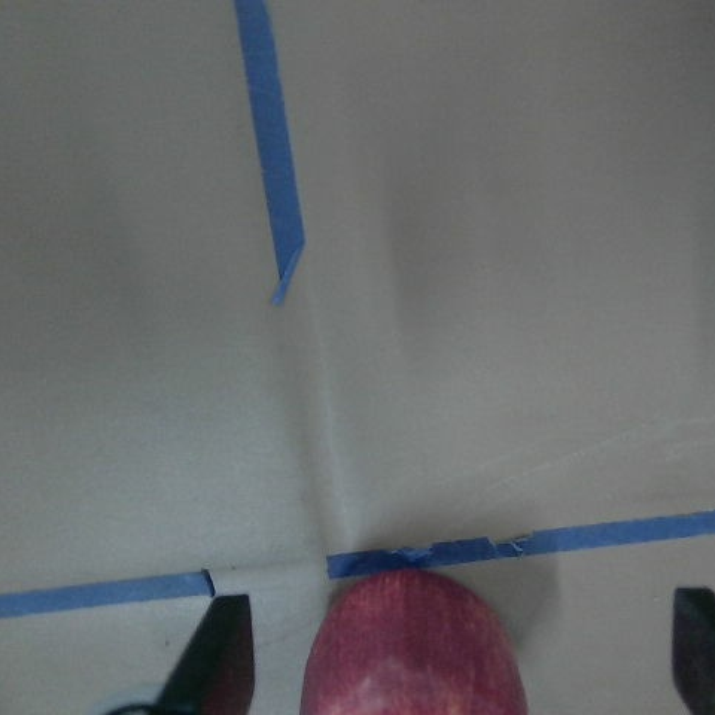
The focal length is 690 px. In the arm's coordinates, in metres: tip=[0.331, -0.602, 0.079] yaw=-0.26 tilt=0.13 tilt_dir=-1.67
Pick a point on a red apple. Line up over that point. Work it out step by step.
Red apple: at (408, 644)
Spot straight below the gripper: (435, 466)
Error right in the picture ~ -0.011 m
Error up in the picture ~ -0.040 m
Picture right, in the arm's axes = (cos(yaw), sin(yaw)) = (cos(-0.26), sin(-0.26)) = (0.966, -0.257)
Picture up, in the arm's axes = (-sin(yaw), cos(yaw)) = (0.257, 0.966)
Move = error right * picture right + error up * picture up = -0.011 * (0.966, -0.257) + (-0.040) * (0.257, 0.966) = (-0.021, -0.036) m
New position = tip + move = (0.331, -0.602) + (-0.021, -0.036) = (0.310, -0.638) m
Distance to move = sqrt((-0.021)**2 + (-0.036)**2) = 0.042 m
Lined up before the move (within 0.02 m)? 0.042 >= 0.02, so no
